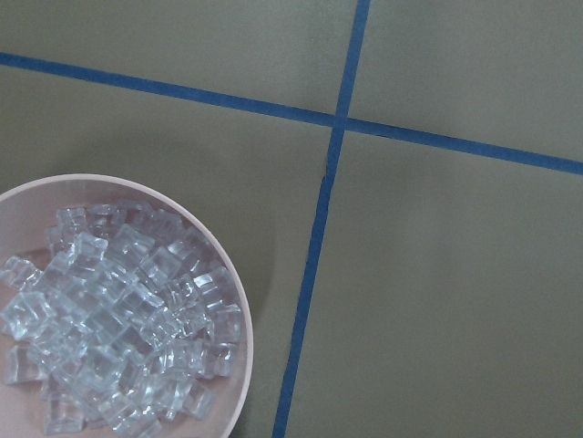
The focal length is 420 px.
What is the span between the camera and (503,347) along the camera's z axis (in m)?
0.338

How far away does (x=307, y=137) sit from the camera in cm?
33.8

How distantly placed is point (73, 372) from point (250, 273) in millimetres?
142

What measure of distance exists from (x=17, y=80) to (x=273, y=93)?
0.686ft

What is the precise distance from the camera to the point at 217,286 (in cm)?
28.6

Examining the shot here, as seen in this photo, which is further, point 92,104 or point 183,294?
point 92,104

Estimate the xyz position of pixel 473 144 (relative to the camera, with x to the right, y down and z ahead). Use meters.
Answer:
(0.144, -0.058, 0.336)

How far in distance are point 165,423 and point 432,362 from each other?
208 millimetres

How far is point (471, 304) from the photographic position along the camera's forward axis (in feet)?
1.109

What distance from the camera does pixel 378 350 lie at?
0.340 metres

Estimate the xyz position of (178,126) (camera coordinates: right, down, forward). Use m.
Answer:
(-0.092, -0.073, 0.340)

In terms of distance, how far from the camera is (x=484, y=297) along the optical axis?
33.8cm

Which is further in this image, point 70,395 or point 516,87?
point 516,87

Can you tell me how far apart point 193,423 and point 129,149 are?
21.3 cm

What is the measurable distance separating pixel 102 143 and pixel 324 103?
182 mm

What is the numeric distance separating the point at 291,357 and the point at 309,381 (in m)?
0.024

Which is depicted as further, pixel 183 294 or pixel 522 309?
pixel 522 309

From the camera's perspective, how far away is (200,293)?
286mm

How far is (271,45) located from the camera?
13.29 inches

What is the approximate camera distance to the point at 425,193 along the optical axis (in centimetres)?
33.7

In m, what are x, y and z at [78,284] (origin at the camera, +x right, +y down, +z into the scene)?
(-0.145, 0.045, 0.285)
